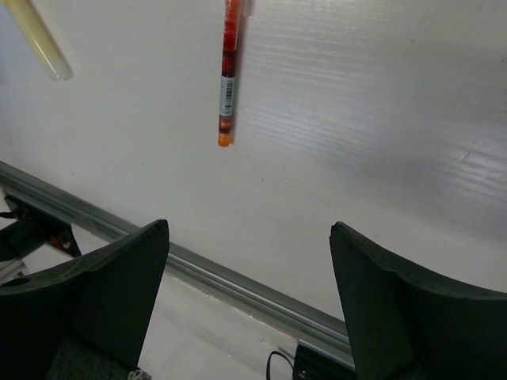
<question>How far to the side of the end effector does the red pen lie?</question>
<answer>0.019 m to the left</answer>
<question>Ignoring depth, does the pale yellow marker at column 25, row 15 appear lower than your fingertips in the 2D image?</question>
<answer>no</answer>
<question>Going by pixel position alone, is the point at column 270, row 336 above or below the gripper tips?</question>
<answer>below</answer>
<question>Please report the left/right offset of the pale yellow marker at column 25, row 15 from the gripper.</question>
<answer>0.214 m to the left</answer>
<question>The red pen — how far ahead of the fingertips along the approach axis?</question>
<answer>approximately 0.111 m</answer>
